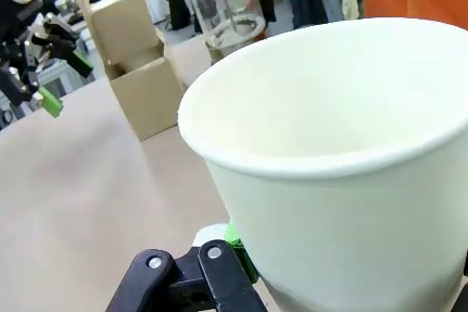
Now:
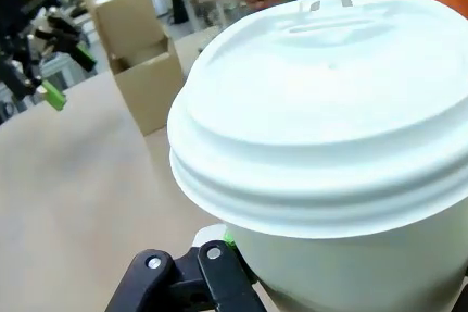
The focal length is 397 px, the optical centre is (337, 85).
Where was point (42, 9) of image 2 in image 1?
[39, 15]
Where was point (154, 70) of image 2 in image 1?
[149, 75]
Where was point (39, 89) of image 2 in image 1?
[35, 95]
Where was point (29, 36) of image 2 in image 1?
[26, 42]
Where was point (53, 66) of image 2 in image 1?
[52, 73]
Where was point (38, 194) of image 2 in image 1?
[36, 199]
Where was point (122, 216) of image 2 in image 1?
[118, 221]
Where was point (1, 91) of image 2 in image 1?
out of view
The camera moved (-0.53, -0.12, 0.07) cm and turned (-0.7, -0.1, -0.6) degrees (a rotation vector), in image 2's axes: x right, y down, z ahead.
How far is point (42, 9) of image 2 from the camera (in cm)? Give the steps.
Same point in image 1: (39, 15)
Lens distortion: too large to triangulate
Depth ≈ 39.5 cm
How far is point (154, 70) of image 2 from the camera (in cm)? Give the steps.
Same point in image 1: (149, 75)
Lens distortion: too large to triangulate
Depth ≈ 46.0 cm
